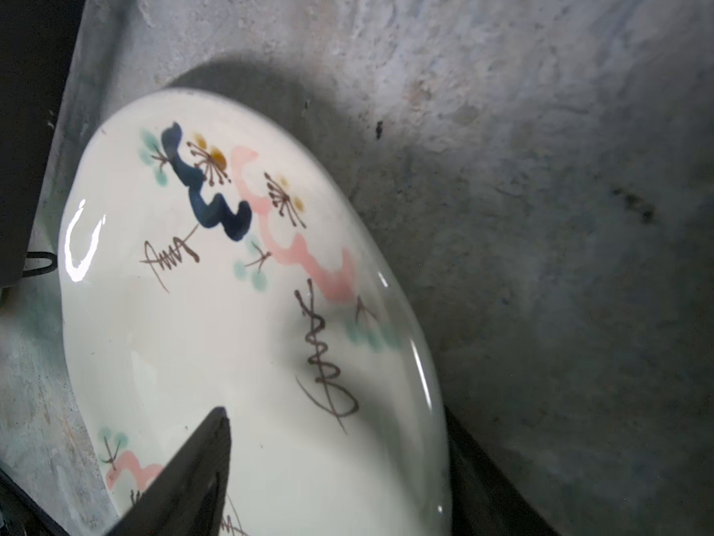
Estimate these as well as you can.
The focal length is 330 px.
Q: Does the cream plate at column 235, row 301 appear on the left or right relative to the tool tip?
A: left
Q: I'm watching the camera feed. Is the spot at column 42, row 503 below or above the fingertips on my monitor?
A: below
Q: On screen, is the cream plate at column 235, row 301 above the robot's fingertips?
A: yes
